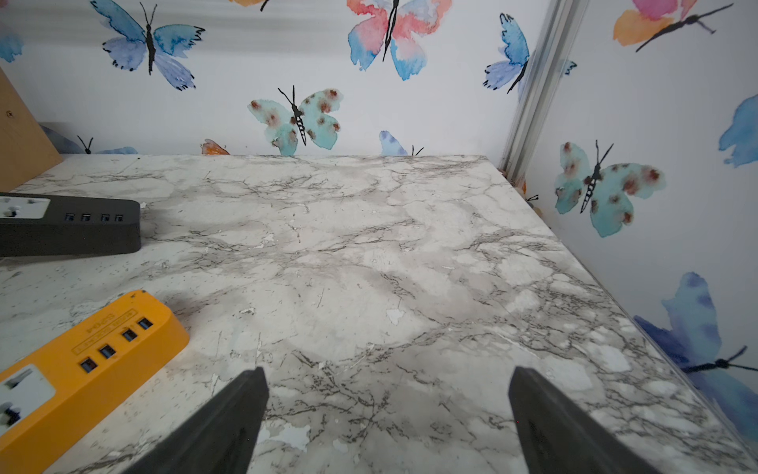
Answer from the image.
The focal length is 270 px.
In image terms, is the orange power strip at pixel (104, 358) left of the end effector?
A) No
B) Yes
B)
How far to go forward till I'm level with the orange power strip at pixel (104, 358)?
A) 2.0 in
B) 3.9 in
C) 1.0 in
A)
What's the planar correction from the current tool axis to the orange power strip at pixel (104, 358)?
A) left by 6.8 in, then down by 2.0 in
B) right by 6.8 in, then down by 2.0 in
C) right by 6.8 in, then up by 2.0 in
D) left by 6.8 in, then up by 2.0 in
A)
